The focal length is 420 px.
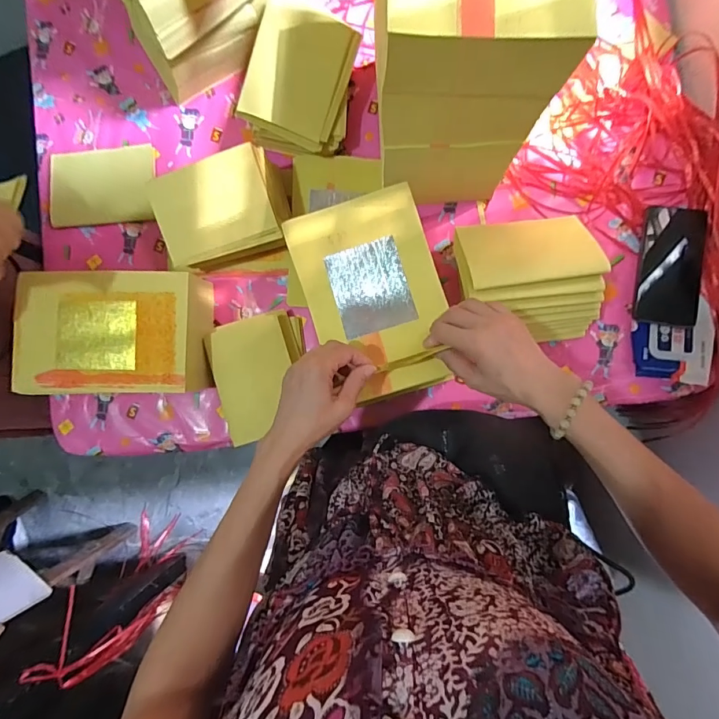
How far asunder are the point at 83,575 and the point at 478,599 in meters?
1.405

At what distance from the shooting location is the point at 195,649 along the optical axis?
1.126ft

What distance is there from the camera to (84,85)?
0.657m

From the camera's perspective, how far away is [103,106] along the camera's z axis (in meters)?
0.660

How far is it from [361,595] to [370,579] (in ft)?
0.064

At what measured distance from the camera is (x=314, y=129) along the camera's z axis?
56.8cm

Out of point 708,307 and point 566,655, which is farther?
point 708,307

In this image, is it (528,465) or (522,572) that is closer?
(522,572)

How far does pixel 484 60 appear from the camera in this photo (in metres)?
0.339

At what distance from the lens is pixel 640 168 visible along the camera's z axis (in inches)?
23.49

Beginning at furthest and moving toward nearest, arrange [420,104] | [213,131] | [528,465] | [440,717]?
[213,131]
[528,465]
[420,104]
[440,717]

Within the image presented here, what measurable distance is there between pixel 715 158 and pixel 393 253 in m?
0.460

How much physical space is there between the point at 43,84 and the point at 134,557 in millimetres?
1294

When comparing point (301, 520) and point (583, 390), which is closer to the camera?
point (583, 390)

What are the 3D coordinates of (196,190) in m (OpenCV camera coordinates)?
(-0.213, -0.223, 0.550)

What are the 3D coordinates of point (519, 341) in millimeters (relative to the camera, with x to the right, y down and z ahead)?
(156, -18, 406)

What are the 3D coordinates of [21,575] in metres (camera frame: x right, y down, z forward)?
(-0.854, 0.543, 1.077)

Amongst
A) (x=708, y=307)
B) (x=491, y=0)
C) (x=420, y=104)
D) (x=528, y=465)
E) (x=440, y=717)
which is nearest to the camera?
(x=440, y=717)

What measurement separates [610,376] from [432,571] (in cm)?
43.5

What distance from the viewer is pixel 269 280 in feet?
2.081

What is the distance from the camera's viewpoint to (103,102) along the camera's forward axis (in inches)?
25.95

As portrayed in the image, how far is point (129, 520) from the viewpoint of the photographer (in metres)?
1.389

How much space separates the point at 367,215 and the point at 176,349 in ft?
0.975
